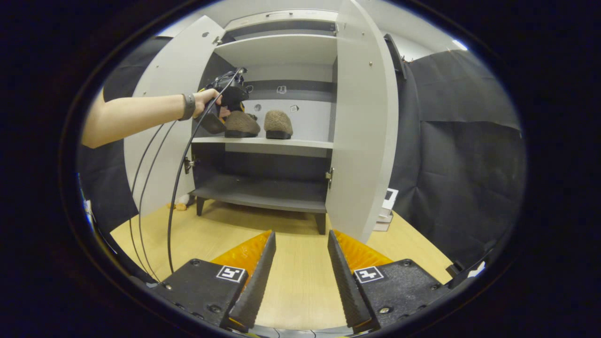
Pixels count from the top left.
(1) How much depth separates the point at column 321, row 273 from the point at column 244, row 117? Answer in a sentence.
Solution: The camera's distance to the point at column 244, row 117 is greater than its distance to the point at column 321, row 273 by 7.0 centimetres.
(2) need distance the point at column 372, row 107 to the point at column 359, row 251
Answer in a sentence.
Solution: Going straight from the point at column 372, row 107 to the point at column 359, row 251 covers 18.0 centimetres.
(3) What's the camera depth reading for the point at column 183, row 186? Answer in a sentence.
Solution: In camera coordinates, the point at column 183, row 186 has a depth of 37.8 centimetres.
(4) Is the point at column 372, row 107 more in the foreground than the point at column 327, row 212? Answer yes or no.
Solution: Yes
(5) I'd like the distance from the camera to the point at column 256, row 102. Answer in a sentence.
Solution: The point at column 256, row 102 appears at a camera distance of 59.9 centimetres.
(6) In the actual world, the point at column 256, row 102 is how far from the point at column 321, row 273? Answer in a sentence.
Solution: Measured point to point, the point at column 256, row 102 and the point at column 321, row 273 are 76.5 centimetres apart.
(7) Give me the range from the camera to the point at column 359, row 251. Answer in a sentence.
Solution: In camera coordinates, the point at column 359, row 251 has a depth of 9.7 centimetres.
(8) I need the actual distance from the point at column 244, row 117 to the point at column 327, row 212, not the on-screen one. Answer in a sentence.
Solution: The segment joining the point at column 244, row 117 and the point at column 327, row 212 has a length of 36.7 centimetres.
